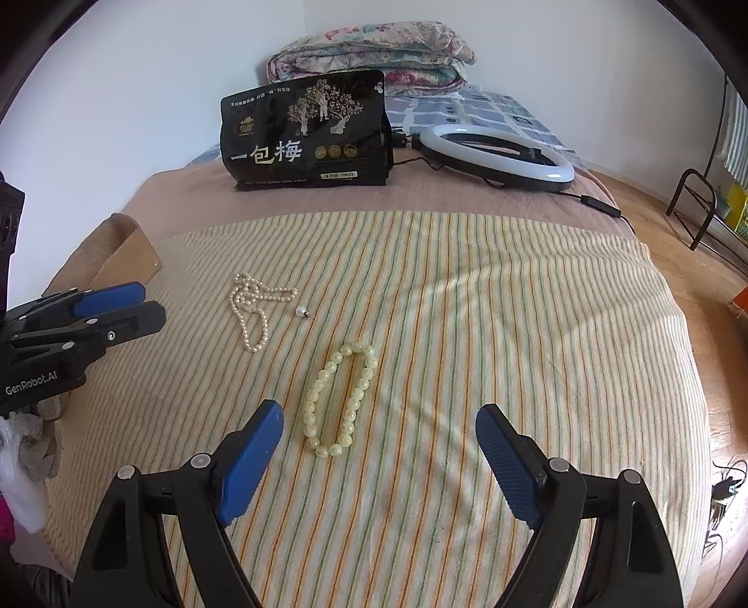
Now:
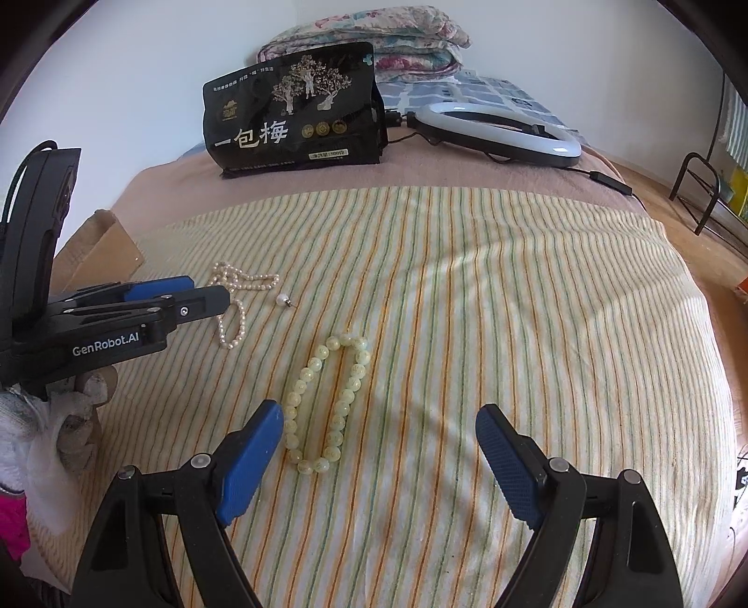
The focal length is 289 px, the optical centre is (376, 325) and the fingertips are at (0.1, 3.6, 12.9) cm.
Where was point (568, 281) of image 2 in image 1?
[549, 301]
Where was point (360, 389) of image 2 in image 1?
[369, 389]
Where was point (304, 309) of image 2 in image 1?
[320, 320]
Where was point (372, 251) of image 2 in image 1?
[379, 271]
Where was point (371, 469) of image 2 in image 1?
[376, 454]
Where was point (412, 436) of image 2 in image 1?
[410, 428]
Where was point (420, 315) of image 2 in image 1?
[419, 328]
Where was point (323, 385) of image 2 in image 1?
[337, 384]
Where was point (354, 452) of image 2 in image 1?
[363, 440]
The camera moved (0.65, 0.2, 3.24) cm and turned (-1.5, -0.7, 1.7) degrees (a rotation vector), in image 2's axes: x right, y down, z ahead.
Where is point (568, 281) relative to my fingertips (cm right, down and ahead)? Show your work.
In image 1: (549, 301)
Lens distortion: too large to triangulate
Depth ≈ 16.7 cm
Right of the camera ≈ 13.4 cm
Down from the camera ≈ -3.1 cm
From the fingertips = (right, down, depth) − fingertips = (13.4, -3.1, 16.7) − (0.1, 3.6, 12.9) = (13.3, -6.7, 3.8) cm
Between the fingers? no
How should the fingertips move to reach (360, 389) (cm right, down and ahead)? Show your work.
In image 1: (369, 389)
Lens distortion: small
Corrected for the turn = (369, 389) rotated by (1.5, 0.7, -1.7) degrees = (374, 381)
Shift in x = 374 − 360 = 14 px
Pixels from centre = 374 − 376 = -2 px
Depth = (focal length × move right − pixels from centre × move ahead) / shift = (289 × 0.65 − (-2) × 3.24) / 14 = (187.85 − (-6.48)) / 14 = 194.33 / 14 = 13.9 cm
Right of the camera = (x − centre x) × depth / focal length = (360 − 376) × 13.9 / 289 = -0.8 cm
Down from the camera = (y − centre y) × depth / focal length = (389 − 325) × 13.9 / 289 = 3.1 cm
From the fingertips = (right, down, depth) − fingertips = (-0.8, 3.1, 13.9) − (0.1, 3.6, 12.9) = (-0.9, -0.5, 1.0) cm
Between the fingers? maybe
